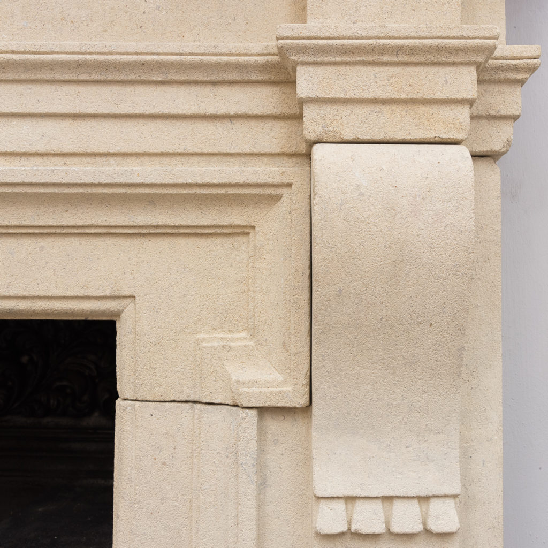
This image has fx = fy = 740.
(1) distance camera the corbel tassel block near (391, 322)
Use m.
Solution: 0.716 m
(2) What's the camera depth reading for the stepped cornice moulding near (386, 81) in m?
Solution: 0.720 m
(3) Estimate the real-world distance between the stepped cornice moulding near (386, 81) and the corbel tassel block near (391, 322). Use m.
Solution: 0.236 m
(4) How far off is pixel (486, 347) from pixel (217, 90) in m?
Solution: 0.385 m
(5) is pixel (217, 90) closer than 1 m to the camera
Solution: yes
